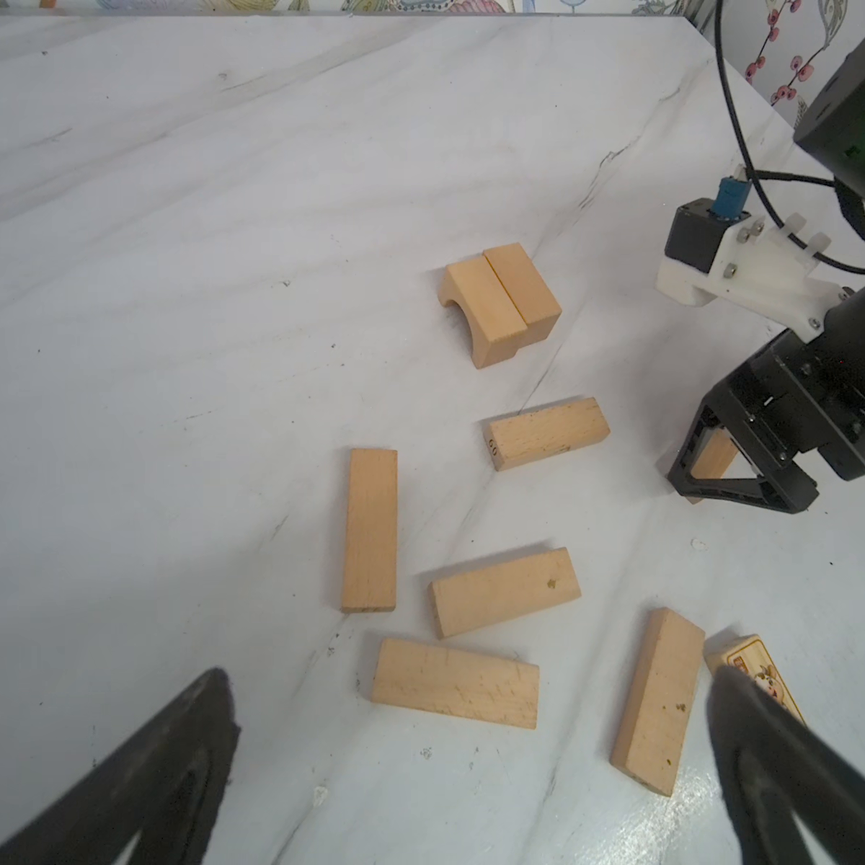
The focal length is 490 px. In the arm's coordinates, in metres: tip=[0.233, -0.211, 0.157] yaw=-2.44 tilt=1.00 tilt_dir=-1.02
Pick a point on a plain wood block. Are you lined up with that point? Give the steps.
Plain wood block: at (477, 599)
Where the gripper would land, going straight down: (396, 710)
Error right in the image: about 0.037 m
Error up in the image: about 0.044 m
Image right, in the arm's axes = (cos(yaw), sin(yaw)) = (cos(-2.44), sin(-2.44)) = (-0.764, -0.645)
Image up, in the arm's axes = (-sin(yaw), cos(yaw)) = (0.645, -0.764)
Move = error right * image right + error up * image up = 0.037 * (-0.764, -0.645) + 0.044 * (0.645, -0.764) = (0.000, -0.057) m
New position = tip + move = (0.233, -0.211) + (0.000, -0.057) = (0.233, -0.268) m
Length of the move = sqrt(0.000^2 + (-0.057)^2) = 0.057 m
Lined up (within 0.02 m)? 0.057 >= 0.02, so no
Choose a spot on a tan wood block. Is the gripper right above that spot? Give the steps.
Tan wood block: at (473, 290)
Where the gripper would land, going straight down: (396, 710)
Error right in the image: about 0.032 m
Error up in the image: about 0.214 m
Image right, in the arm's axes = (cos(yaw), sin(yaw)) = (cos(-2.44), sin(-2.44)) = (-0.764, -0.645)
Image up, in the arm's axes = (-sin(yaw), cos(yaw)) = (0.645, -0.764)
Move = error right * image right + error up * image up = 0.032 * (-0.764, -0.645) + 0.214 * (0.645, -0.764) = (0.114, -0.184) m
New position = tip + move = (0.233, -0.211) + (0.114, -0.184) = (0.347, -0.395) m
Length of the move = sqrt(0.114^2 + (-0.184)^2) = 0.216 m
Lined up (within 0.02 m)? 0.216 >= 0.02, so no
